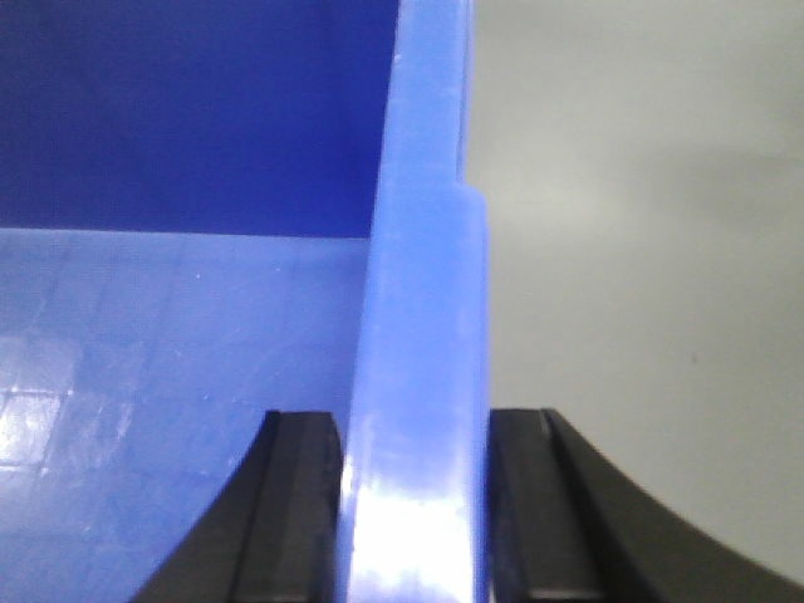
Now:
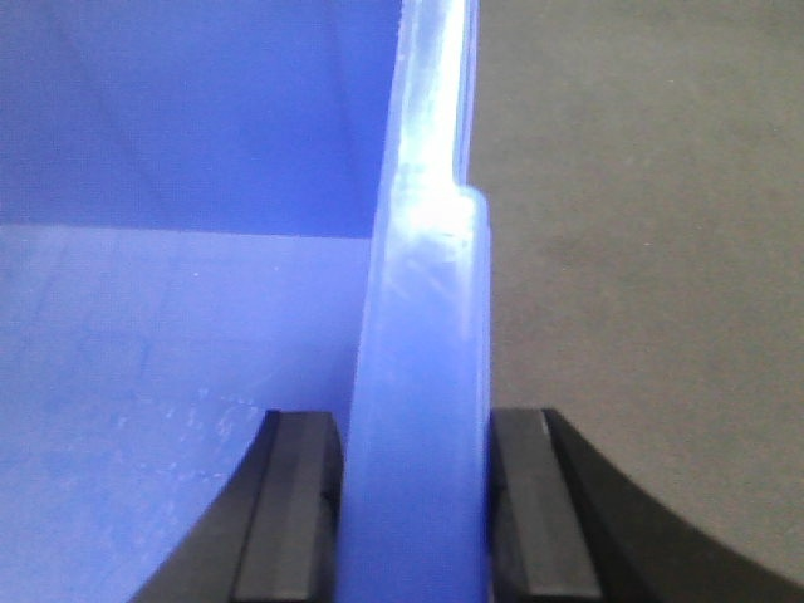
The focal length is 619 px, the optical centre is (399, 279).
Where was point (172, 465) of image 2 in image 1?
[172, 463]
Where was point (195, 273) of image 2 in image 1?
[196, 272]
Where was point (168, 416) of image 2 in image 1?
[169, 415]
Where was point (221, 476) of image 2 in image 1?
[221, 475]
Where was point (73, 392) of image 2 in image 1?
[75, 390]
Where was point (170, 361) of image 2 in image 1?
[170, 360]
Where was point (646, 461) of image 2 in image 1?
[645, 460]
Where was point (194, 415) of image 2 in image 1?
[194, 414]
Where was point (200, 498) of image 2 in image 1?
[200, 496]
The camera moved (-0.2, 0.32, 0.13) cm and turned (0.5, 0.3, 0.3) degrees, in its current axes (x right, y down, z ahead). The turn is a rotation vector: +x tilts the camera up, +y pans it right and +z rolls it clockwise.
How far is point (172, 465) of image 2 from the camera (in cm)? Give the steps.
Match in image 1: (172, 463)
Lens distortion: small
Corrected for the turn = (172, 463) rotated by (-0.5, -0.3, -0.3) degrees = (169, 470)
Shift in y = 470 - 465 = 5 px, too small to triangulate
Depth by eye ~ 27.2 cm
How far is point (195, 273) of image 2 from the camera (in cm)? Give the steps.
Match in image 1: (196, 272)
Lens distortion: small
Corrected for the turn = (196, 272) rotated by (-0.5, -0.3, -0.3) degrees = (192, 278)
Shift in y = 278 - 273 = 5 px, too small to triangulate
Depth by eye ~ 32.4 cm
